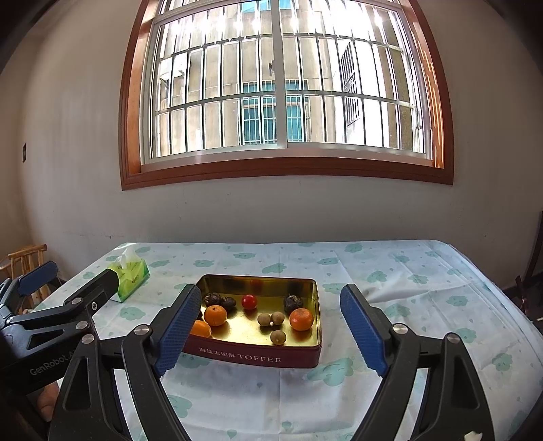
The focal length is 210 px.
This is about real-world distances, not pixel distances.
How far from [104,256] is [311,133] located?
1.015 meters

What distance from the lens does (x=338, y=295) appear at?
413mm

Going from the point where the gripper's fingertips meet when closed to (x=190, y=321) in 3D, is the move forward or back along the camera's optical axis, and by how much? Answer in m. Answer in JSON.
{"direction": "back", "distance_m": 0.032}

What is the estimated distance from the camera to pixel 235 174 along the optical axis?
29.36 inches

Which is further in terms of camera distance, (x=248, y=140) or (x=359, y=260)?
(x=248, y=140)

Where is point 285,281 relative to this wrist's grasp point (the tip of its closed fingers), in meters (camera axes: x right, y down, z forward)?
(0.028, 0.065, 0.277)

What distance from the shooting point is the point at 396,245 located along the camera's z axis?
0.628 m

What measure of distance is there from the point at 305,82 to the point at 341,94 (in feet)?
0.587

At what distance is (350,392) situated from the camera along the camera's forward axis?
19.8cm

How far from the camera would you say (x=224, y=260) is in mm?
591

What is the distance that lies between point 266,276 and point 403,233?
2.036ft

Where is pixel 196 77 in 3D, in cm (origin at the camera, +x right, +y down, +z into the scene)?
(-38.6, -80.1, 82.2)

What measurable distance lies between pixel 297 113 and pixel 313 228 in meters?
0.536

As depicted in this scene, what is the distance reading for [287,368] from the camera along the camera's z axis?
252 millimetres

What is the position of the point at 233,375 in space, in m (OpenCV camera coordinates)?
(-0.053, 0.204, 0.241)

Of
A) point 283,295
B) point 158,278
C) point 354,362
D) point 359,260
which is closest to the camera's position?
point 354,362

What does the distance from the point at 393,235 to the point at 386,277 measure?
1.236 feet

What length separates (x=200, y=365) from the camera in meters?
0.254

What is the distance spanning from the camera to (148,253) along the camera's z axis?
2.080 ft

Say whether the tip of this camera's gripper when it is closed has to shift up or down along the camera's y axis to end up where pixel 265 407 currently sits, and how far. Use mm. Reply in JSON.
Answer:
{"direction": "down", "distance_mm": 183}

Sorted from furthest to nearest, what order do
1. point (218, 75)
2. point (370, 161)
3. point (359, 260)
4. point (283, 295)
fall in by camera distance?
point (218, 75) → point (370, 161) → point (359, 260) → point (283, 295)

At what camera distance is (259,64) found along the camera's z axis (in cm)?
78.2

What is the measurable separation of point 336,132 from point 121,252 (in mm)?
1047

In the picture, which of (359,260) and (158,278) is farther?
(359,260)

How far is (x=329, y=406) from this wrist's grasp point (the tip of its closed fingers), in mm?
202

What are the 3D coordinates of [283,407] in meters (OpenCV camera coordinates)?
(0.015, 0.219, 0.189)

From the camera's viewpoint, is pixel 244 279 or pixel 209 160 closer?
pixel 244 279
